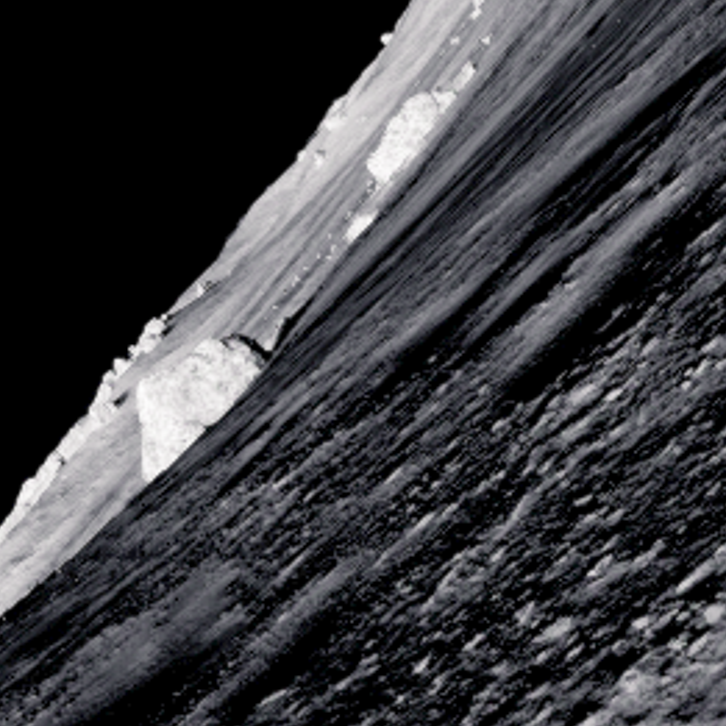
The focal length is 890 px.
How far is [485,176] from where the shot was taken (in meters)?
11.9

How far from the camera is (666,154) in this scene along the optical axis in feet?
13.1

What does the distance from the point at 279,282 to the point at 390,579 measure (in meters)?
76.8

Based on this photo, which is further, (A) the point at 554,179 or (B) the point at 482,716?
(A) the point at 554,179

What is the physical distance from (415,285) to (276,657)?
15.8 ft

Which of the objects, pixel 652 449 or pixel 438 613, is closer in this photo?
pixel 652 449

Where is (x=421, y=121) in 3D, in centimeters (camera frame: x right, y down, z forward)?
(327, -1447, 5385)

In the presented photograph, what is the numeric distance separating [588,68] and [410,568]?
10.5 m

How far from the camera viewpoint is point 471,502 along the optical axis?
2.53 meters

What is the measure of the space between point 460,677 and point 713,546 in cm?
54

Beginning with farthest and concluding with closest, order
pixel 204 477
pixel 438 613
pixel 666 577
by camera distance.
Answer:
pixel 204 477 > pixel 438 613 > pixel 666 577

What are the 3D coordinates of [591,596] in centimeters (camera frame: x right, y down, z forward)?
(39, 41, 161)

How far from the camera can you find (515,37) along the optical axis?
154 feet

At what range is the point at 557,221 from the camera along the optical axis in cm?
491

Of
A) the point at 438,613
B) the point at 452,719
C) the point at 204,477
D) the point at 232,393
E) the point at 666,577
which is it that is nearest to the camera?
the point at 666,577

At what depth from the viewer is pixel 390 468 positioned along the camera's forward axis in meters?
3.57

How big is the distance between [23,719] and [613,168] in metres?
4.44

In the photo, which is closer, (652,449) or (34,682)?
(652,449)

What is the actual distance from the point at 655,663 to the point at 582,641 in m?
0.20

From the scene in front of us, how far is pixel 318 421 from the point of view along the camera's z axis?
5850mm

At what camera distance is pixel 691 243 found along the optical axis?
2768 millimetres

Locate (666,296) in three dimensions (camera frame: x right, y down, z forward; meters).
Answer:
(0.83, -0.19, 2.58)

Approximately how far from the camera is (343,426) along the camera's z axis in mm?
5107
